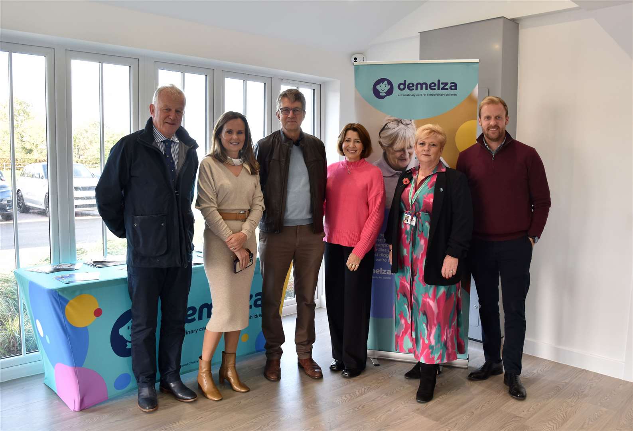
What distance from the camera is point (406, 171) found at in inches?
115

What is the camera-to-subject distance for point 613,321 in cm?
320

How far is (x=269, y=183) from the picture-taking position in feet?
9.43

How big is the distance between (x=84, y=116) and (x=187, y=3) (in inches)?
39.1

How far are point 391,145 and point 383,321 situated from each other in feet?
3.92

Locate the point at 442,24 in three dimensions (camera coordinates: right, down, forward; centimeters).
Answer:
(98, -148, 382)

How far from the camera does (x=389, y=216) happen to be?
2922 millimetres

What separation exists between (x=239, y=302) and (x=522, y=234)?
1649 millimetres

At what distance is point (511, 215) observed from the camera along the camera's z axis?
2773mm

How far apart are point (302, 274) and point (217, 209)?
0.71m

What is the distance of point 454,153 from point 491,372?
4.61ft

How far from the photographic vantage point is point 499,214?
2785 mm

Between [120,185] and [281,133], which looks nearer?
[120,185]

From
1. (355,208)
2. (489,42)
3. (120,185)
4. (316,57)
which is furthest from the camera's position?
(316,57)

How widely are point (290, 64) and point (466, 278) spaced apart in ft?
7.16

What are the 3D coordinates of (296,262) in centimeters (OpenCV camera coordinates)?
(-12, 29, 302)

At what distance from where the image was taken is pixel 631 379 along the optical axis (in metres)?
3.11

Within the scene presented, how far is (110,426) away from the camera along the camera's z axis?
2.43 m

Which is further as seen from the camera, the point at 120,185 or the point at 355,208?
the point at 355,208

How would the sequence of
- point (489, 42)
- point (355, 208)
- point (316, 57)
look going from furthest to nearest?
1. point (316, 57)
2. point (489, 42)
3. point (355, 208)

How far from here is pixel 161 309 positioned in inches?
106

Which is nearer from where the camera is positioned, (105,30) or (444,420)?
(444,420)

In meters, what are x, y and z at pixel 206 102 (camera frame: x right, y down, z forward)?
(-0.84, -0.86, 3.73)
